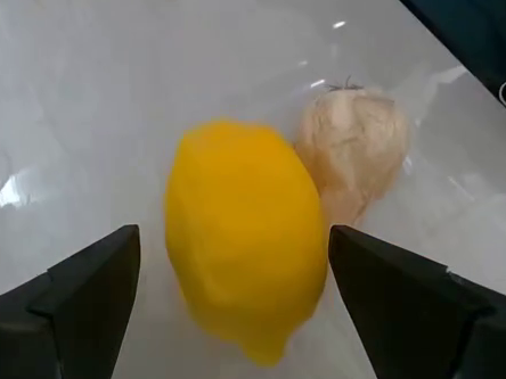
<question>How far does the TCP still need to travel forward to reach the level of the pale garlic bulb seen at [353, 151]?</question>
<answer>Along the tool axis, the pale garlic bulb seen at [353, 151] sits beyond the tool tip by 0.9 centimeters.</answer>
<question>Does the hand's line of travel pass the pale garlic bulb seen at [353, 151] at a distance of 2.8 centimeters or less?</question>
<answer>No.</answer>
<question>How close are the fingertips to the yellow oval fruit seen at [249, 244], distance-wise?</question>
<answer>From the fingertips, the distance to the yellow oval fruit seen at [249, 244] comes to 2.5 centimeters.</answer>
